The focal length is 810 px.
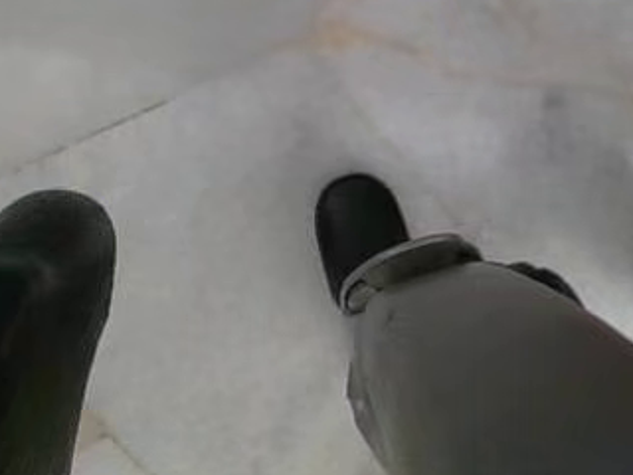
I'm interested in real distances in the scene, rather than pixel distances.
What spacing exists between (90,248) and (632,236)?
612 millimetres

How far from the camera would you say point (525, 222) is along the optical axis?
0.636m

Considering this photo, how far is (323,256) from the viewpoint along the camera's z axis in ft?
2.046

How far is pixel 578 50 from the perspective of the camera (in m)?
0.616

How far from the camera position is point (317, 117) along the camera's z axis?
62.3 centimetres

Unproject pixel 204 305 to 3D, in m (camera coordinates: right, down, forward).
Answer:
(-0.088, 0.052, 0.639)

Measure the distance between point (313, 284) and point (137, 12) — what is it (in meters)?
0.251

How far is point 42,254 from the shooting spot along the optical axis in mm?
78

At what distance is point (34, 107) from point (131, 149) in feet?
0.267

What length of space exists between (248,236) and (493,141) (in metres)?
0.205

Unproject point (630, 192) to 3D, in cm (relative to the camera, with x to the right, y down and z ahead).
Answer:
(24.5, -3.5, 63.2)

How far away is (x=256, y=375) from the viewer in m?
0.647

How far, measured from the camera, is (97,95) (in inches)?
24.24

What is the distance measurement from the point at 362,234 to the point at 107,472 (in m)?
0.277

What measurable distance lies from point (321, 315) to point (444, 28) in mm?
243

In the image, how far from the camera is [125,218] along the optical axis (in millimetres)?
629

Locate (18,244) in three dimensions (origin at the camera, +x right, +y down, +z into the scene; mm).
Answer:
(-29, 1, 79)

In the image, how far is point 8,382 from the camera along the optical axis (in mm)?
68
